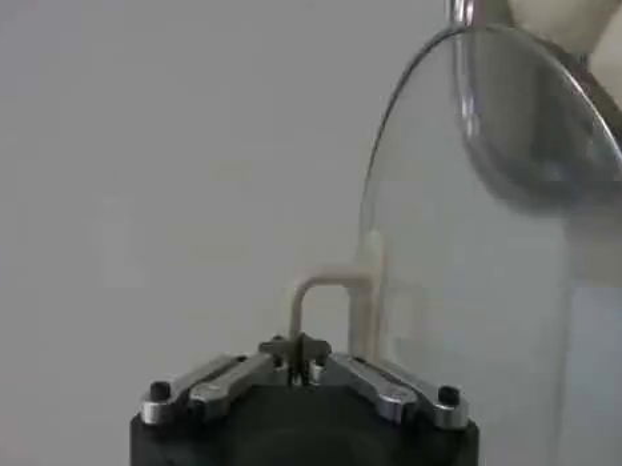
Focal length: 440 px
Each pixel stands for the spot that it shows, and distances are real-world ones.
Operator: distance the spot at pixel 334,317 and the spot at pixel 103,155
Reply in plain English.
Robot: In the real scene, the spot at pixel 334,317 and the spot at pixel 103,155 are separated by 36.7 centimeters, point to point.
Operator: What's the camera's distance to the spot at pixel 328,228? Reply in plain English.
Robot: The spot at pixel 328,228 has a depth from the camera of 56.2 centimeters.
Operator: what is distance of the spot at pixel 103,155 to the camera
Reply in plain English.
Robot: The spot at pixel 103,155 is at a depth of 54.6 centimeters.
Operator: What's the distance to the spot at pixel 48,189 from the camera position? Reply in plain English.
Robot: Measured from the camera, the spot at pixel 48,189 is 55.3 centimeters away.
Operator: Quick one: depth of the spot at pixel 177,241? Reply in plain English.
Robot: The camera sees the spot at pixel 177,241 at a depth of 56.6 centimeters.
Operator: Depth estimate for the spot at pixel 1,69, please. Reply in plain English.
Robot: From the viewpoint of this photo, the spot at pixel 1,69 is 52.3 centimeters away.
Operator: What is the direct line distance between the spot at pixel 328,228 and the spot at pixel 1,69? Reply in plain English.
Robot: The vector from the spot at pixel 328,228 to the spot at pixel 1,69 has a length of 45.9 centimeters.
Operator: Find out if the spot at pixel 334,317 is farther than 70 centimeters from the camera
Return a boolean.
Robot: false
